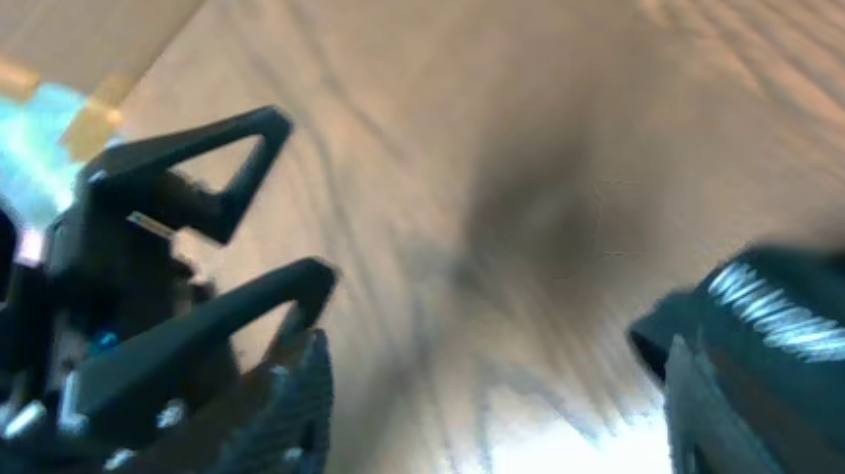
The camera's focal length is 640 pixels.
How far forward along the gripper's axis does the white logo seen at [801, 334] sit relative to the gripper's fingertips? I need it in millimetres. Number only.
130
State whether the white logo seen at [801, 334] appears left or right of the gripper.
right
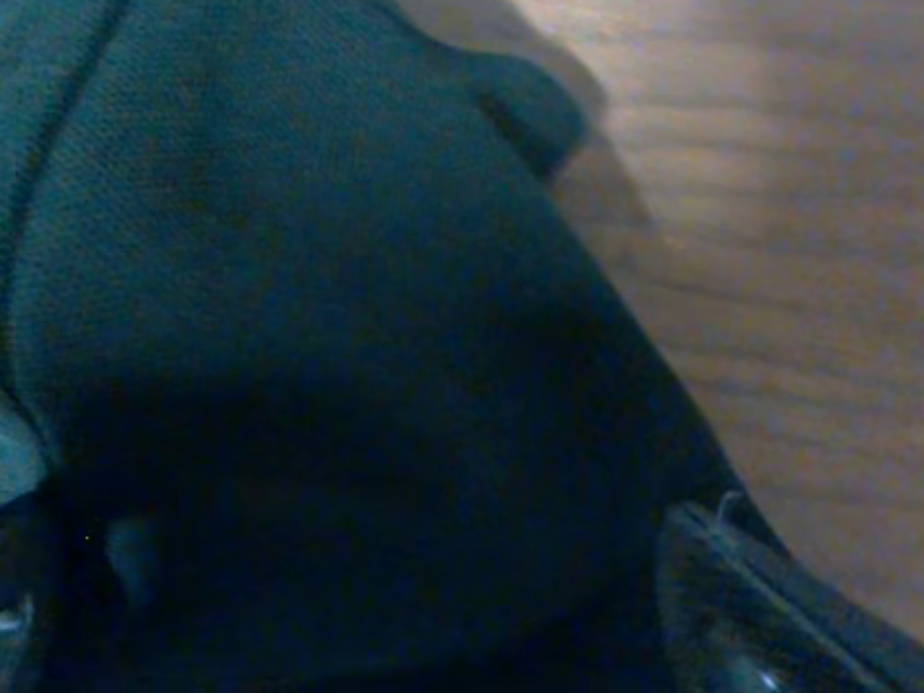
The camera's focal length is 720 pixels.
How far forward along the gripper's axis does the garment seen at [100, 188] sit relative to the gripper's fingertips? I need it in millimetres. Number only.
6
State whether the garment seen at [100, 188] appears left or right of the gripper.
left
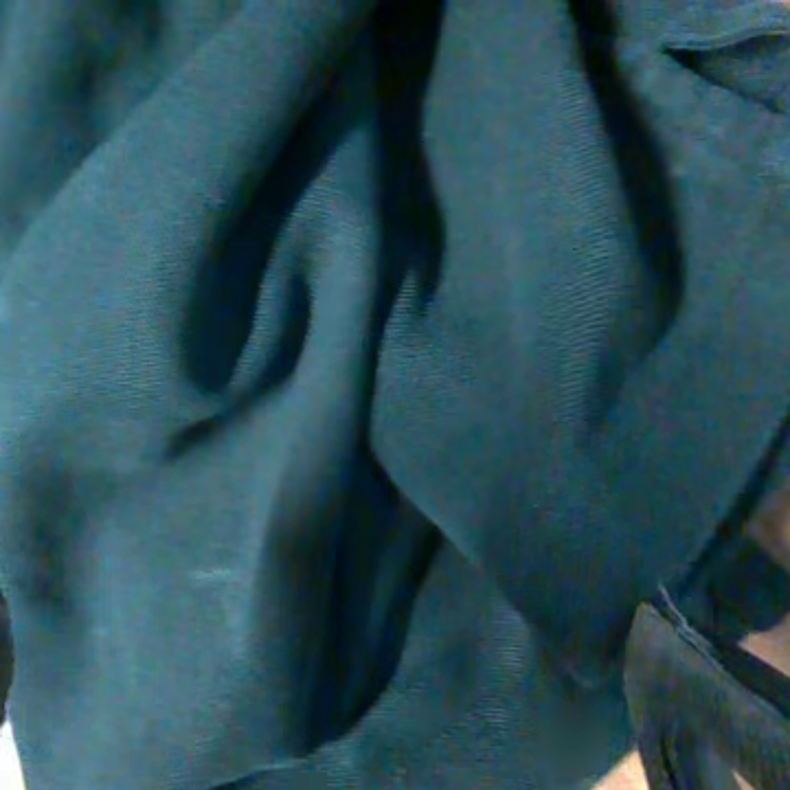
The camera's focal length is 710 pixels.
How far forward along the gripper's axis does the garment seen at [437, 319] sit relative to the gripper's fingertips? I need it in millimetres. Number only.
50
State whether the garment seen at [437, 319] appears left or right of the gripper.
right
